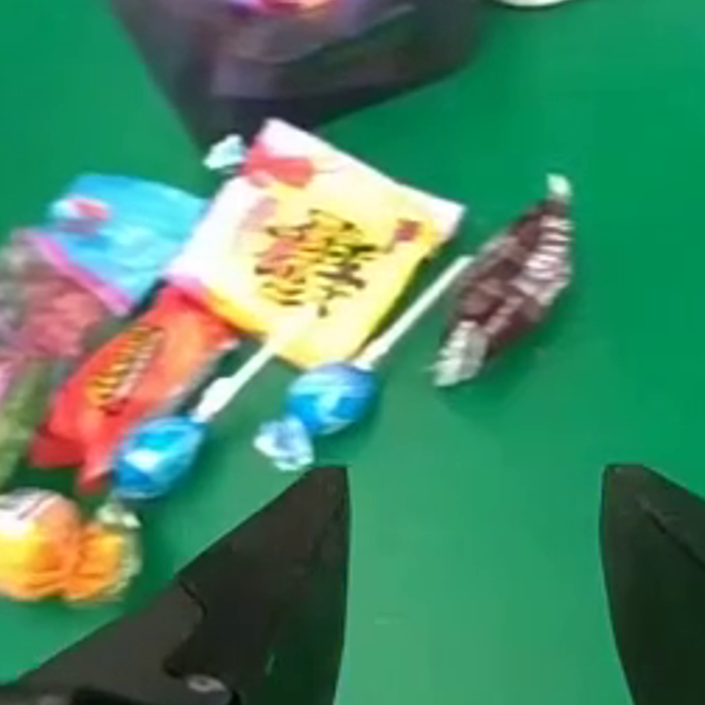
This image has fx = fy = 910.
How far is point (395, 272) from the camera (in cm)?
28.9
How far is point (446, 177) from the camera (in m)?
0.32
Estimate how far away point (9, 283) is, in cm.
31.9
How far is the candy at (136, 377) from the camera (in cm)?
28.6
